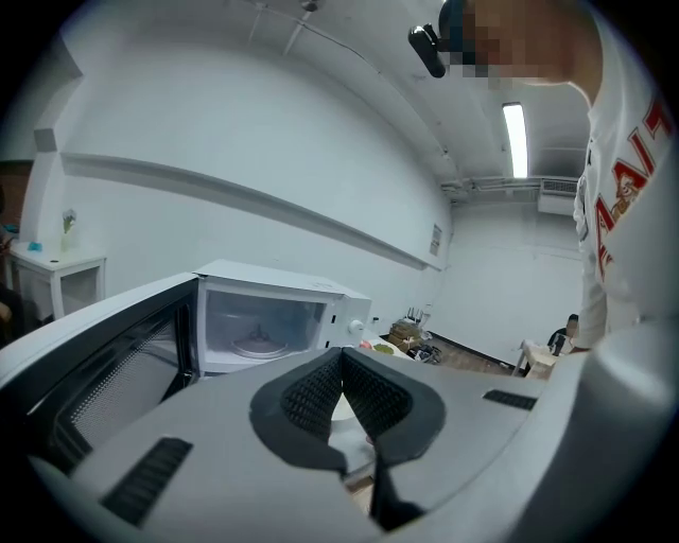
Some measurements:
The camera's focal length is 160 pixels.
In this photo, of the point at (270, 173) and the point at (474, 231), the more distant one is the point at (474, 231).
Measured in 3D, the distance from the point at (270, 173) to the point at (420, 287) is 305 cm.
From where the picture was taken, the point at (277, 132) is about 102 cm away.
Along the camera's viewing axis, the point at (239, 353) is 34 cm out.
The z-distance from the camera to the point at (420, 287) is 295 cm.
